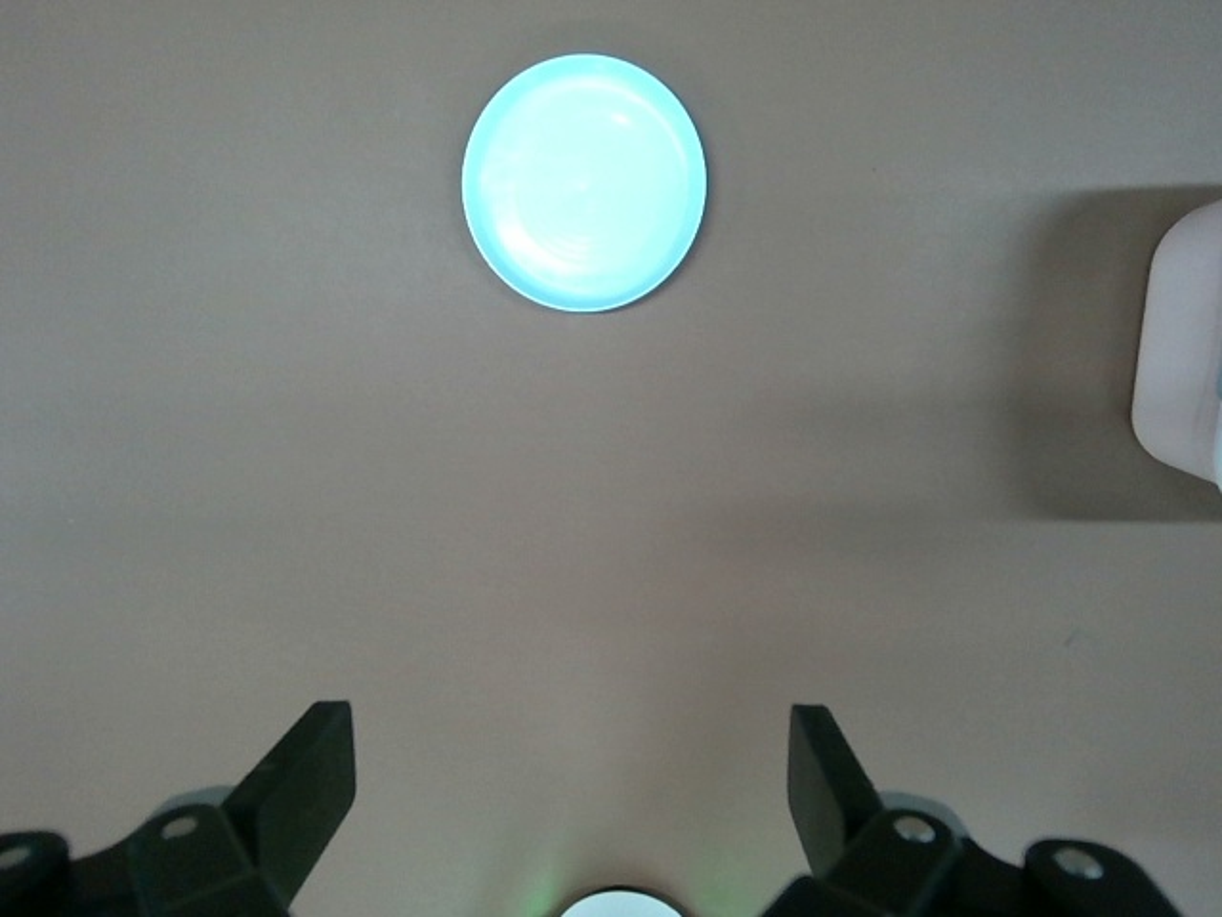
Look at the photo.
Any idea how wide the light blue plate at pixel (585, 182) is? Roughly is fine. 0.19 m
